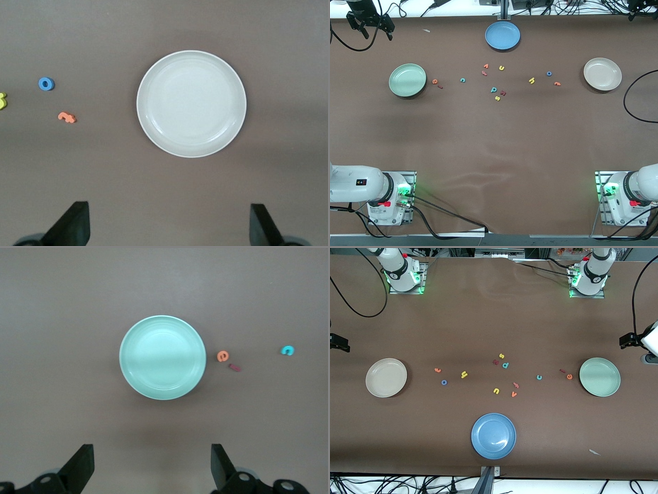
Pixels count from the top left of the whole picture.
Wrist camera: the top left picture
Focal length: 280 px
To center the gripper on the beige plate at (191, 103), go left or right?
right
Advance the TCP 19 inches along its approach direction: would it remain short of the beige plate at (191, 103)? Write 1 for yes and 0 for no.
0
